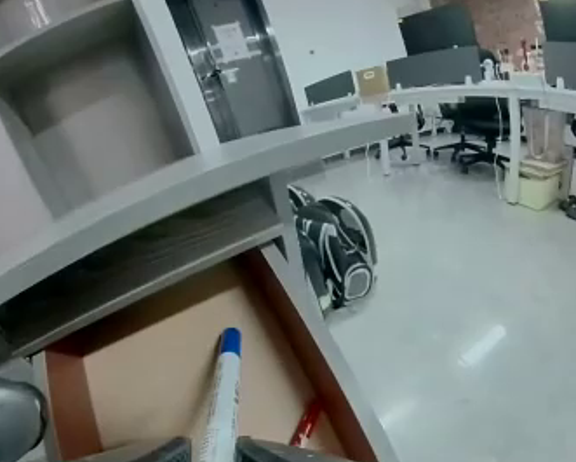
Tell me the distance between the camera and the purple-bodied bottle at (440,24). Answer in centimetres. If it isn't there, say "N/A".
N/A

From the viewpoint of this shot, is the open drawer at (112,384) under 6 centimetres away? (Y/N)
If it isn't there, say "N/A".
N

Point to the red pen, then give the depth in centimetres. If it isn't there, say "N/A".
(305,426), 15.4 centimetres

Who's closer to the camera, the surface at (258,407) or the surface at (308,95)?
the surface at (258,407)

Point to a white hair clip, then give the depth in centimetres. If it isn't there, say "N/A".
N/A

